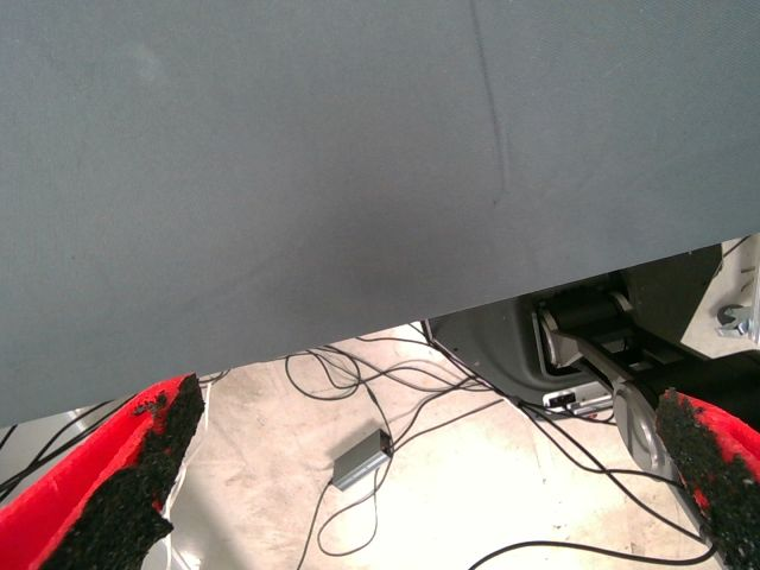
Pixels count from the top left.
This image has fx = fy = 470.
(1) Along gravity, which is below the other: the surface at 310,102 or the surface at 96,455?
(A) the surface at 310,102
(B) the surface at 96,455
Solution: A
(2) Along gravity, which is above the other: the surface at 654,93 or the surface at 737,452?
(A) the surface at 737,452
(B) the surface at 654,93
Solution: A
